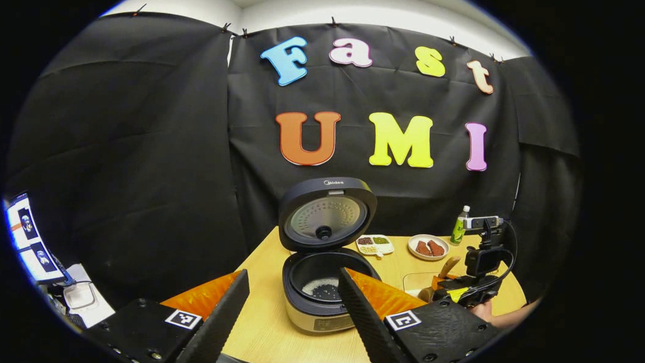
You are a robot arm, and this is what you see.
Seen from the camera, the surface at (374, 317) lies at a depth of 7.3 centimetres.
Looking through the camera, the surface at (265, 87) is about 87.3 centimetres away.
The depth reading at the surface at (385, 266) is 60.0 centimetres.
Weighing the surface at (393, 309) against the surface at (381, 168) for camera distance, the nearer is the surface at (393, 309).
